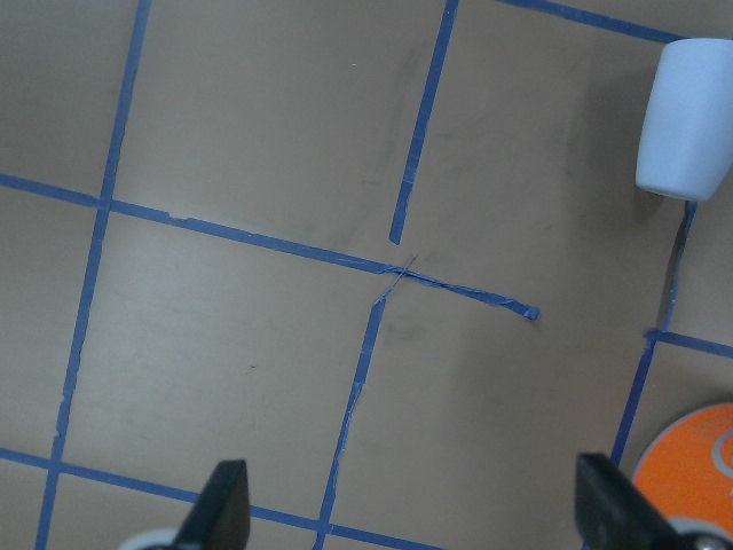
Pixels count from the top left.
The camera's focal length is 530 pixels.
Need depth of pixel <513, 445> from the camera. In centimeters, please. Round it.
46 cm
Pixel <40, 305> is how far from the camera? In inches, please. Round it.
18 in
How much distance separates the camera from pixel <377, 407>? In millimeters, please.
460 mm
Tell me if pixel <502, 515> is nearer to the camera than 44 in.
yep
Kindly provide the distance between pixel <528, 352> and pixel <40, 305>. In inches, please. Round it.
16 in
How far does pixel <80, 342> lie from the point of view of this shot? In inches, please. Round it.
18 in
